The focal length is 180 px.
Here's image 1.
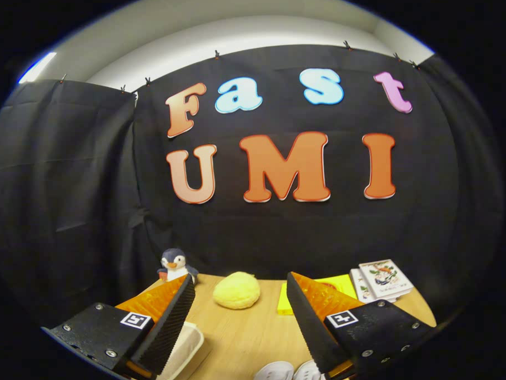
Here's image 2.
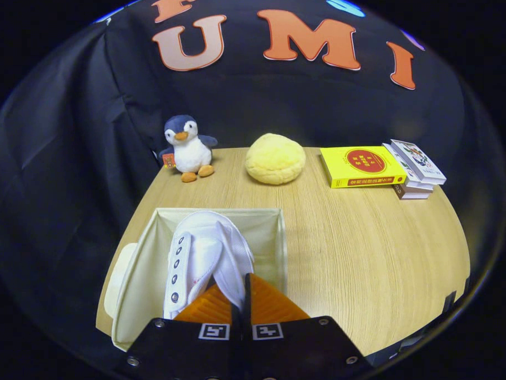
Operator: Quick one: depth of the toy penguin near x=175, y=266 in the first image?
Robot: 60.8 cm.
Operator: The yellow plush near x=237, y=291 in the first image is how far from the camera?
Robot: 49.6 cm.
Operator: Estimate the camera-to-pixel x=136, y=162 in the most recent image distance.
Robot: 80.8 cm.
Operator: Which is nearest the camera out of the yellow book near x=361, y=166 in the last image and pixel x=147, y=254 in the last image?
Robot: Pixel x=147, y=254 in the last image.
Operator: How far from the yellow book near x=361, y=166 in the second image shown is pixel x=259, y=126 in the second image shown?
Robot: 42.6 cm.
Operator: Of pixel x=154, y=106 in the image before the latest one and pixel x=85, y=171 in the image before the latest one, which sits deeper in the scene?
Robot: Pixel x=154, y=106 in the image before the latest one.
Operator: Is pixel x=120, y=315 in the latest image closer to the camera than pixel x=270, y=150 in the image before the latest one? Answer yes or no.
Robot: Yes.
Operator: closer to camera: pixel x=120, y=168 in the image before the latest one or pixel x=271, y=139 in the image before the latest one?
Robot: Pixel x=271, y=139 in the image before the latest one.
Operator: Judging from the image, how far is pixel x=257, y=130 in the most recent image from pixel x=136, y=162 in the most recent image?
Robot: 63.6 cm.
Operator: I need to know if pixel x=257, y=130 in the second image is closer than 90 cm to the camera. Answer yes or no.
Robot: Yes.
